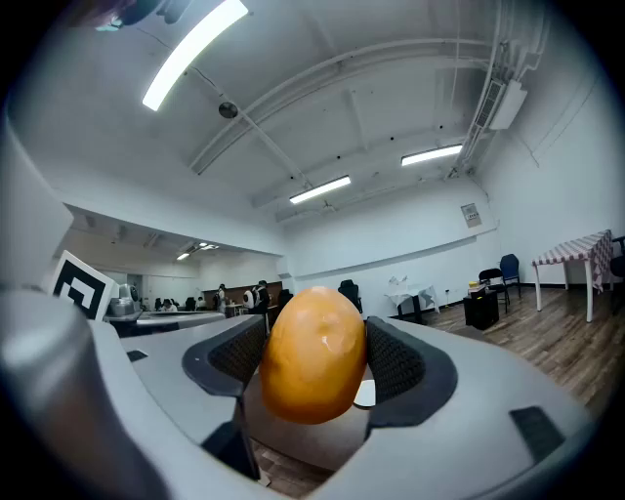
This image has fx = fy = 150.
<question>Of the spot at pixel <200, 192> and the spot at pixel <439, 170>, which sits deeper in the scene? Reply in plain English.</question>
<answer>My answer is the spot at pixel <439, 170>.</answer>
<question>Of the spot at pixel <356, 263> and the spot at pixel <309, 150>, which sits deeper in the scene? Reply in plain English.</question>
<answer>My answer is the spot at pixel <356, 263>.</answer>
<question>Roughly how far is the spot at pixel <200, 192> from the spot at pixel <370, 230> in the actual scene, in meters? Reply in plain English.</question>
<answer>About 4.18 metres, straight-line.</answer>
<question>Looking at this photo, what's the depth of the spot at pixel <251, 200>, in meters? Reply in plain English.</question>
<answer>Estimated at 3.86 metres.</answer>
<question>I'd like the distance from the camera to the spot at pixel <370, 230>. Answer in meters. Reply in plain English.</question>
<answer>The depth is 3.92 metres.</answer>
